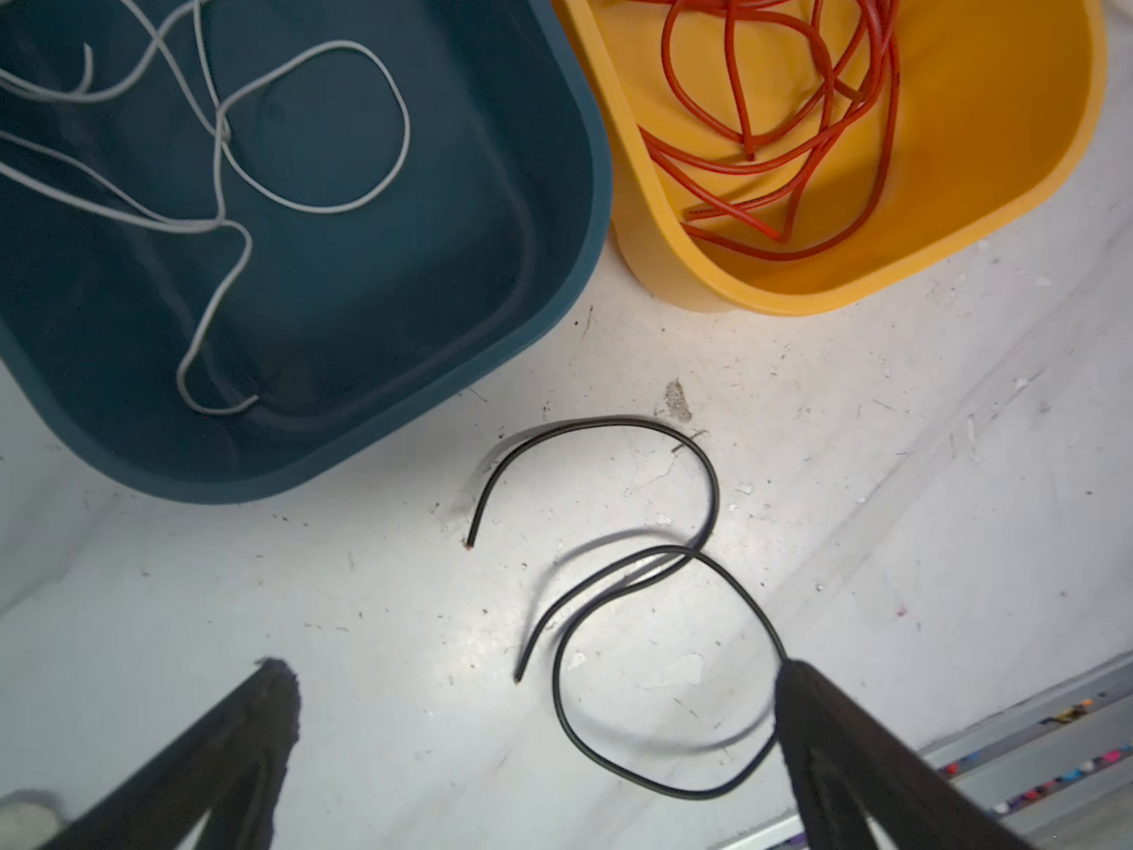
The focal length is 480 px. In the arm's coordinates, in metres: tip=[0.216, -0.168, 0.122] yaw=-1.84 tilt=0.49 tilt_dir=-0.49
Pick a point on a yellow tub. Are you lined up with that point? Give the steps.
Yellow tub: pixel (1003, 63)
Where the gripper would land: (506, 552)
Offset right in the picture ≈ 0.178 m
Offset up in the picture ≈ 0.171 m
Picture right, in the arm's axes = (cos(yaw), sin(yaw)) = (cos(-1.84), sin(-1.84)) = (-0.266, -0.964)
Picture up, in the arm's axes = (-sin(yaw), cos(yaw)) = (0.964, -0.266)
Move = offset right × picture right + offset up × picture up = 0.178 × (-0.266, -0.964) + 0.171 × (0.964, -0.266) = (0.117, -0.217) m
Target = tip + move = (0.216, -0.168) + (0.117, -0.217) = (0.333, -0.385) m
Length of the move = √(0.117² + (-0.217)²) = 0.247 m
Lined up (within 0.02 m)? 0.247 ≥ 0.02, so no
